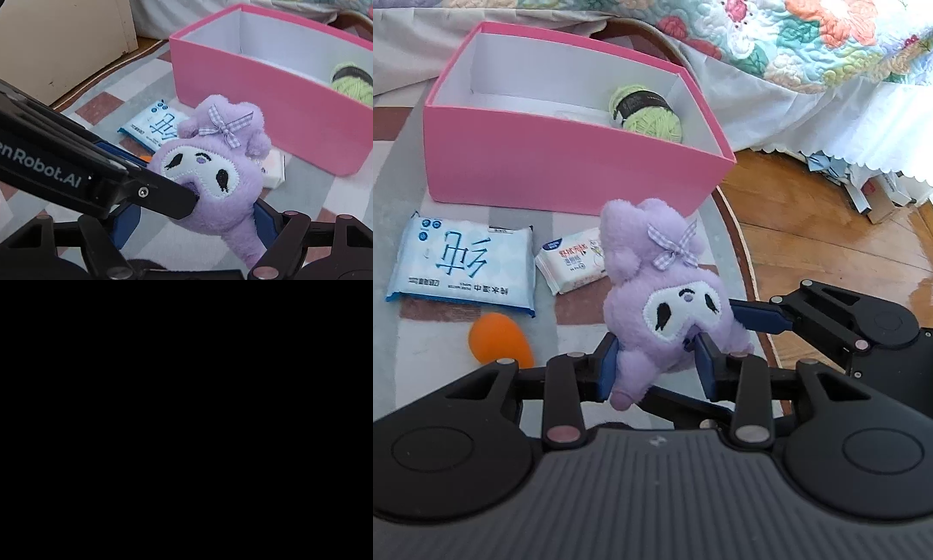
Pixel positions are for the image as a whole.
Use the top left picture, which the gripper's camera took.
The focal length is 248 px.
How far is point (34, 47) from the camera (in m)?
0.339
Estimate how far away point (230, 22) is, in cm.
40.7
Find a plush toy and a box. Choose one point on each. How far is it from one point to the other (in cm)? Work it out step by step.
Plush toy: pixel (213, 171), depth ≈ 14.4 cm
Box: pixel (276, 101), depth ≈ 26.5 cm
Offset across the image ≈ 10.5 cm
Depth offset = 26.5 − 14.4 = 12.1 cm
Distance = √(offset across the image² + depth offset²) = √(10.5² + 12.1²) = 16.0 cm
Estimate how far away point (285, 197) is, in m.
0.263
